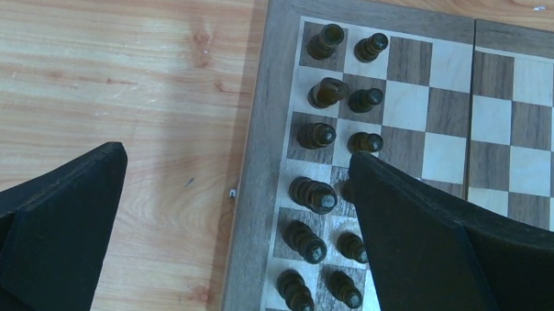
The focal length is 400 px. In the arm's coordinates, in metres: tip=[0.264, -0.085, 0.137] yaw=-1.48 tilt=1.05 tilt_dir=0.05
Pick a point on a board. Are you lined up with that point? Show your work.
Board: pixel (430, 113)
Going straight down, the gripper lands at: (222, 166)
Error right in the picture ≈ 0.136 m
Error up in the picture ≈ 0.038 m
Picture right, in the arm's axes = (cos(yaw), sin(yaw)) = (cos(-1.48), sin(-1.48)) = (0.091, -0.996)
Picture up, in the arm's axes = (-sin(yaw), cos(yaw)) = (0.996, 0.091)
Move = error right × picture right + error up × picture up = 0.136 × (0.091, -0.996) + 0.038 × (0.996, 0.091) = (0.050, -0.132) m
Target = tip + move = (0.264, -0.085) + (0.050, -0.132) = (0.314, -0.217) m
Length of the move = √(0.050² + (-0.132)²) = 0.141 m
Lined up (within 0.02 m)? 0.141 ≥ 0.02, so no
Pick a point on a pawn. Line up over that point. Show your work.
Pawn: pixel (373, 44)
Going straight down, the gripper lands at: (222, 166)
Error right in the picture ≈ 0.088 m
Error up in the picture ≈ 0.073 m
Picture right, in the arm's axes = (cos(yaw), sin(yaw)) = (cos(-1.48), sin(-1.48)) = (0.091, -0.996)
Picture up, in the arm's axes = (-sin(yaw), cos(yaw)) = (0.996, 0.091)
Move = error right × picture right + error up × picture up = 0.088 × (0.091, -0.996) + 0.073 × (0.996, 0.091) = (0.081, -0.081) m
Target = tip + move = (0.264, -0.085) + (0.081, -0.081) = (0.345, -0.166) m
Length of the move = √(0.081² + (-0.081)²) = 0.115 m
Lined up already (within 0.02 m)? 0.115 ≥ 0.02, so no
